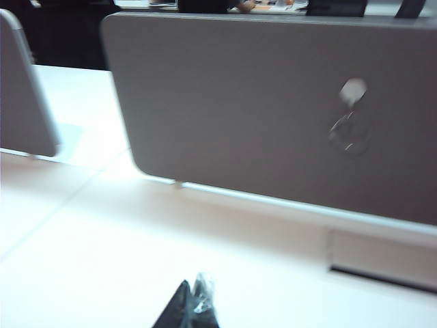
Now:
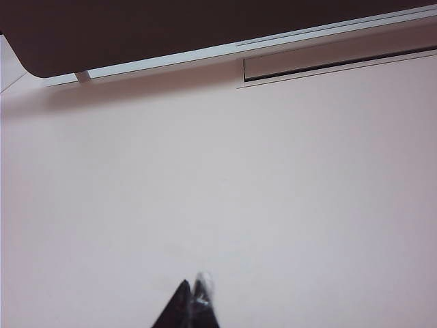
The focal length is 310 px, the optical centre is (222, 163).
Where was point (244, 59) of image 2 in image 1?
[331, 230]
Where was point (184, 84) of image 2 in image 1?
[268, 243]
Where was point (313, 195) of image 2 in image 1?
out of view
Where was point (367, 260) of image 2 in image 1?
out of view
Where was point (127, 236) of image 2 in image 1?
out of view
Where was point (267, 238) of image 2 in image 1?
out of view
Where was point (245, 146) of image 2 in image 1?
out of view
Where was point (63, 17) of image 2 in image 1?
[182, 145]
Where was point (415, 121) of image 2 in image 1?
out of view
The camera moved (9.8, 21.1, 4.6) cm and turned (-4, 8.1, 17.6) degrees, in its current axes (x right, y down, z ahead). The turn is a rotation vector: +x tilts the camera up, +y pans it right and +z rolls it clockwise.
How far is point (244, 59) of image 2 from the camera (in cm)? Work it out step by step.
Match in image 1: (331, 230)
Lens distortion: small
With the camera's turn undone = (331, 230) rotated by (4, -8.1, -17.6) degrees = (295, 178)
Shift in y = 178 − 59 = 119 px
Pixels from centre = 178 − 163 = 15 px
Depth = (focal length × move down − pixels from centre × move ahead) ÷ shift = (310 × 21.1 − 15 × 4.6) ÷ 119 = (6541 − 69) ÷ 119 = 6472 ÷ 119 = 54.4 cm
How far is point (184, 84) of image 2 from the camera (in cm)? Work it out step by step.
Match in image 1: (268, 243)
Lens distortion: small
With the camera's turn undone = (268, 243) rotated by (4, -8.1, -17.6) degrees = (242, 209)
Shift in y = 209 − 84 = 125 px
Pixels from centre = 209 − 163 = 46 px
Depth = (focal length × move down − pixels from centre × move ahead) ÷ shift = (310 × 21.1 − 46 × 4.6) ÷ 125 = (6541 − 211.6) ÷ 125 = 6329.4 ÷ 125 = 50.6 cm
